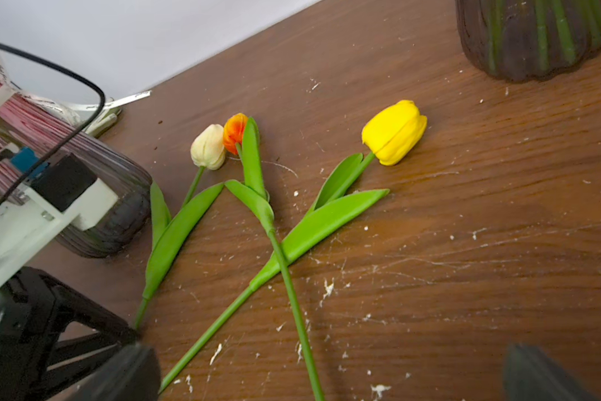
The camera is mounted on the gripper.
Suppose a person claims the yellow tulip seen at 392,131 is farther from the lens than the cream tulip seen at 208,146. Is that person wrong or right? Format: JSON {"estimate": "wrong"}
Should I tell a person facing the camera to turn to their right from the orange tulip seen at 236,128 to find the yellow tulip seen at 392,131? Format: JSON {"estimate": "no"}
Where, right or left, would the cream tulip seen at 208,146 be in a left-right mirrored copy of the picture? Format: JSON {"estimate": "right"}
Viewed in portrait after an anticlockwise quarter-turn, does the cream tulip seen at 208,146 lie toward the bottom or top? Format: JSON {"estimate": "bottom"}
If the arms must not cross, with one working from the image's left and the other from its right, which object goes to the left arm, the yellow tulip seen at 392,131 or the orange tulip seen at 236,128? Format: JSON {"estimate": "the orange tulip"}
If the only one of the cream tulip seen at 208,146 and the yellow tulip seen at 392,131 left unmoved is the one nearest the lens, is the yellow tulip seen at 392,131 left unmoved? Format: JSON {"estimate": "yes"}
